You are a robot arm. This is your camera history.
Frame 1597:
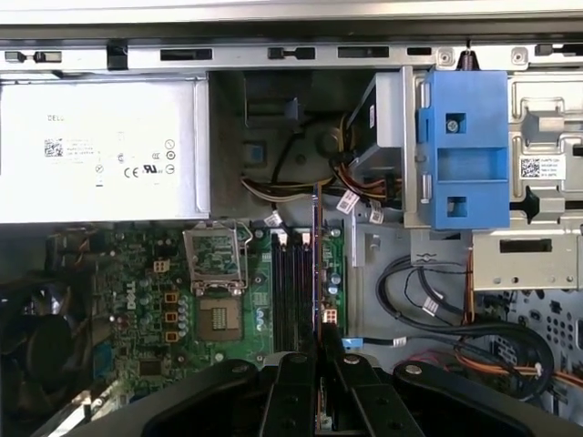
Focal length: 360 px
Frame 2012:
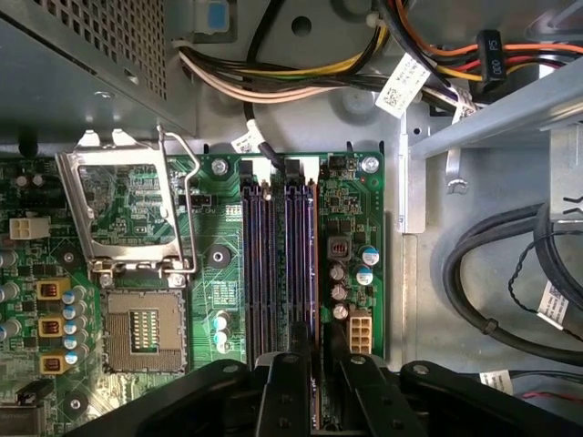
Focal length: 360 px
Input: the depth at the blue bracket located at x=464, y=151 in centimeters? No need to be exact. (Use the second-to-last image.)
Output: About 19 centimeters
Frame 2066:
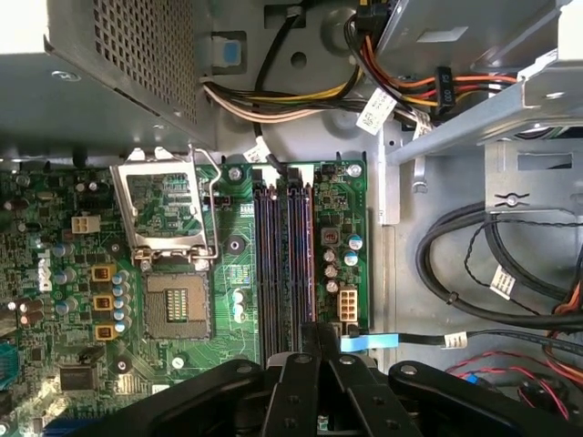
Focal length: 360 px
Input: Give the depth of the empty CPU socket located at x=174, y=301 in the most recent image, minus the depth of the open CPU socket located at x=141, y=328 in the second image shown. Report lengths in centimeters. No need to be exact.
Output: 5 centimeters
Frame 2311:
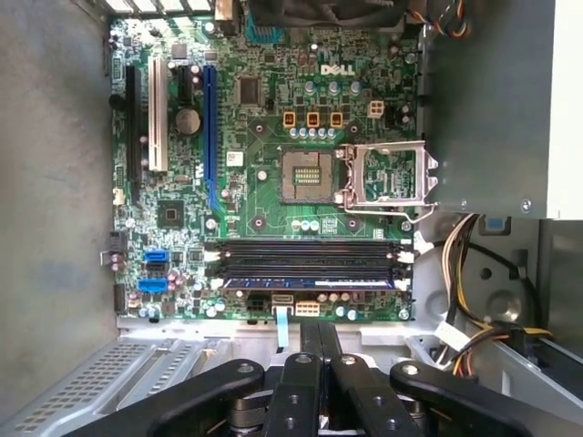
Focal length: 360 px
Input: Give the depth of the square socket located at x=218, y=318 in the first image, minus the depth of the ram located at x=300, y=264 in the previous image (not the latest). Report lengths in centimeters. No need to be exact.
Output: 12 centimeters
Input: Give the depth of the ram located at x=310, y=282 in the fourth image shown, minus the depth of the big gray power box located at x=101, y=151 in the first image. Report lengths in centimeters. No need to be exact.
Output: 8 centimeters
